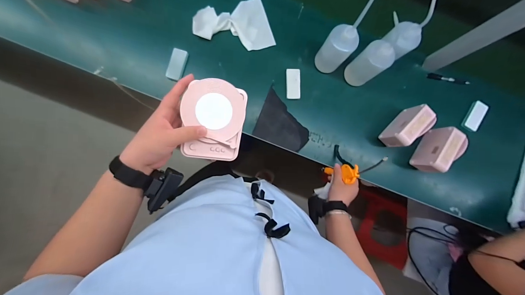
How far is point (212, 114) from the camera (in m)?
0.359
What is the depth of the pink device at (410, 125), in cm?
65.7
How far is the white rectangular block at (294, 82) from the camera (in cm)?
67.8
